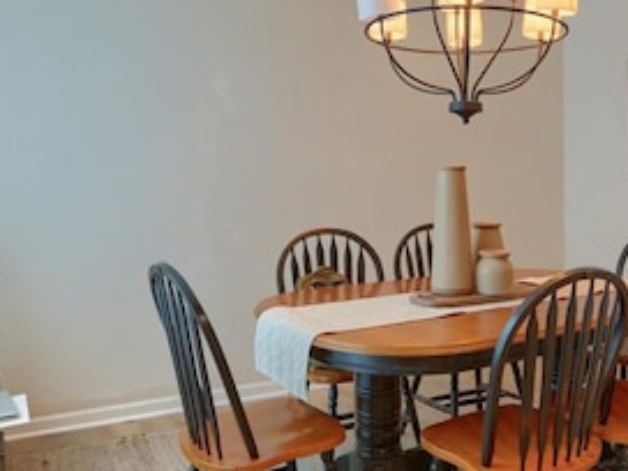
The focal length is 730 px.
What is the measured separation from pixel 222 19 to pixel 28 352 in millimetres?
1814

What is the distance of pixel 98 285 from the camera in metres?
3.60

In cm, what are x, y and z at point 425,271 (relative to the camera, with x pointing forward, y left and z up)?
(373, -59, -18)

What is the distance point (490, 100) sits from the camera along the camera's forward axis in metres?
4.49

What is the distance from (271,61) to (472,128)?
4.53 ft

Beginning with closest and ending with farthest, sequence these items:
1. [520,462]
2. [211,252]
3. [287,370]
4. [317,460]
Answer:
[520,462]
[287,370]
[317,460]
[211,252]

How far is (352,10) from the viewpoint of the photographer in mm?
3994

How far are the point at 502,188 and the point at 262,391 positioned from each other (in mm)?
1930

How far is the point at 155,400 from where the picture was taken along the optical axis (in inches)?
147

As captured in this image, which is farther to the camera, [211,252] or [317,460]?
[211,252]

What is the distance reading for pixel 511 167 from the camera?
456 cm

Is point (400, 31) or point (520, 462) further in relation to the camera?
point (400, 31)

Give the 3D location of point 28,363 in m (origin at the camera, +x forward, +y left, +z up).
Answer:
(3.51, 1.25, -0.56)

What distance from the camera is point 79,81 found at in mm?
3479

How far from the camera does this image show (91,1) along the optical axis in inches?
136

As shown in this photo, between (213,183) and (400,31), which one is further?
(213,183)

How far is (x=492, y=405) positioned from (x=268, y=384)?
2344mm

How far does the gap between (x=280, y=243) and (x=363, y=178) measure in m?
0.61

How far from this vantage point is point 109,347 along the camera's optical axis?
3655 mm

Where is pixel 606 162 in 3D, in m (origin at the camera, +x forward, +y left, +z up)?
(4.38, -1.86, 0.46)

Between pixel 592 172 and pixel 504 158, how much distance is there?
0.58 m

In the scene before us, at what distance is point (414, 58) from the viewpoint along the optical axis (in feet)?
14.0

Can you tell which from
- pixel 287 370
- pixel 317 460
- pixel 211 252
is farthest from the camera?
pixel 211 252
